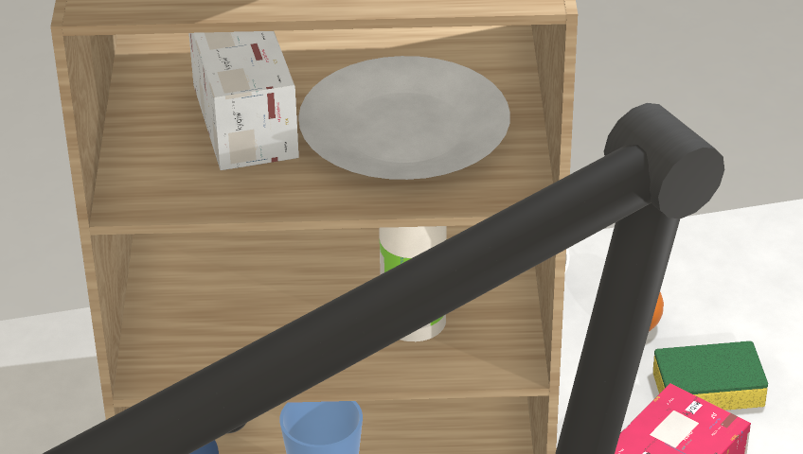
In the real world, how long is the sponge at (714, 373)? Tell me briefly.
Probably 0.11 meters.
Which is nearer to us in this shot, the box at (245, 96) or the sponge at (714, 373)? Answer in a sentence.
The nearer one is the box.
